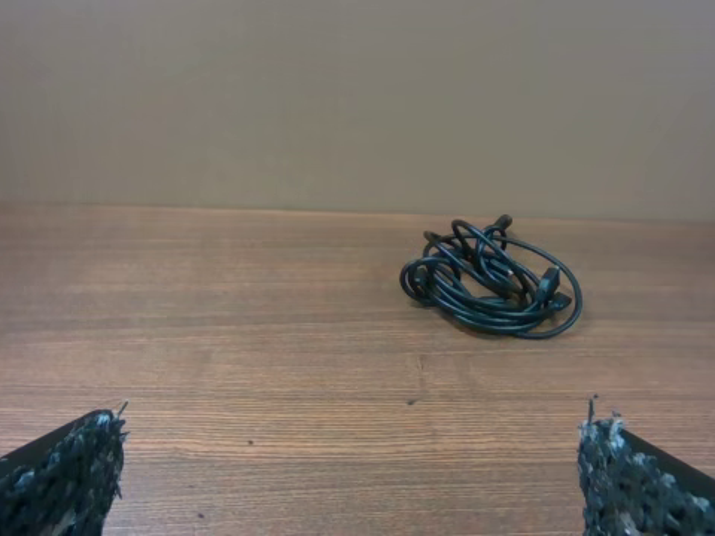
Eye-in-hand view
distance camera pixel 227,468 About 28.6 cm.
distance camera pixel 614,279 About 51.2 cm.
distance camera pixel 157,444 About 29.7 cm.
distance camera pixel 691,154 About 61.7 cm.
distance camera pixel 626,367 About 38.6 cm.
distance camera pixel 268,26 About 52.7 cm.
